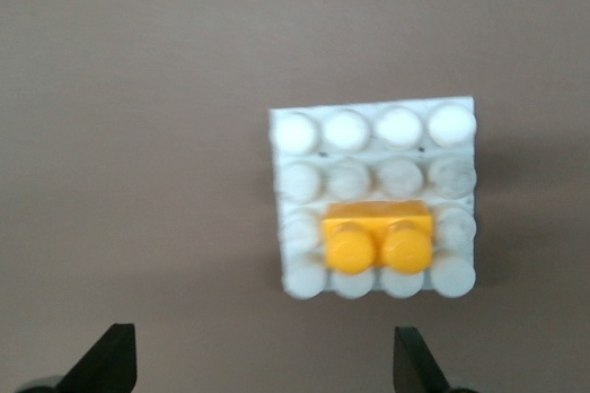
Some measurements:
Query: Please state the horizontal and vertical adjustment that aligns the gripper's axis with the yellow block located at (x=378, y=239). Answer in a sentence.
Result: You'd go 5.8 cm right and 1.4 cm up.
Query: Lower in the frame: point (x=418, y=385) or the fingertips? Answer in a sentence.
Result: In the frame, point (x=418, y=385) appears lower than the fingertips.
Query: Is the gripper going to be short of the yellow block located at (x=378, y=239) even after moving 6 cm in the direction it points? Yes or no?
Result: Yes
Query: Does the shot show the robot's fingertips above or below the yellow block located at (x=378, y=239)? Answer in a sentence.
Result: The robot's fingertips appear below the yellow block located at (x=378, y=239) in the shot.
